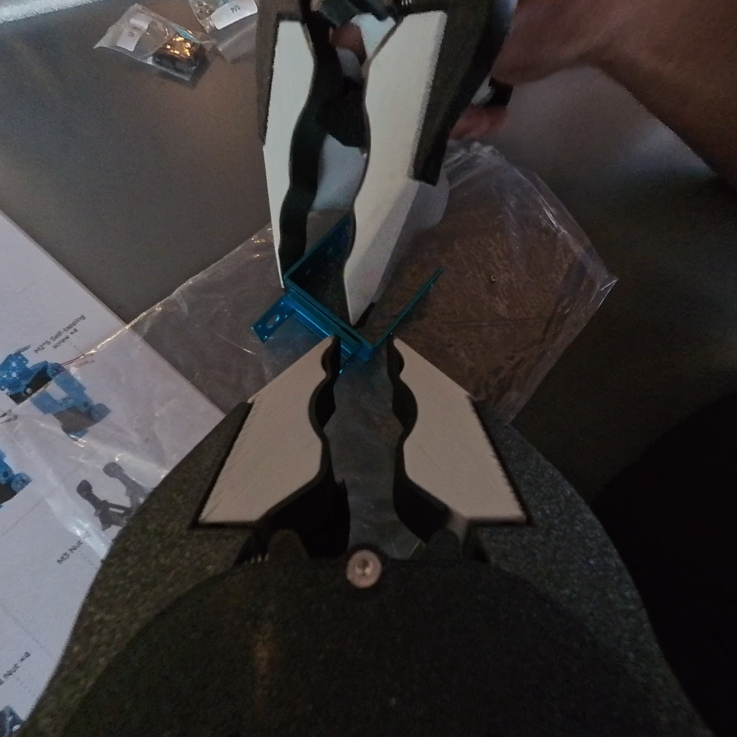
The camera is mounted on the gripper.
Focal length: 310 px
Q: How far is the spot at (82,400) from where the picture was taken (mm)? Number only.
A: 145
Q: I'd like the distance from the camera to the spot at (281,352). [mm] Number only.
A: 163
Q: Need depth of the spot at (723,523) from the camera. [mm] Number only.
A: 156
Q: Say the depth of the spot at (119,28). [mm] Number only.
A: 194
Q: Tell me which of the spot at (505,328) and the spot at (724,243) is more distant from the lens.
A: spot at (724,243)
Q: How far is the spot at (605,157) from me, looking through this camera (mm)? Number only.
A: 228
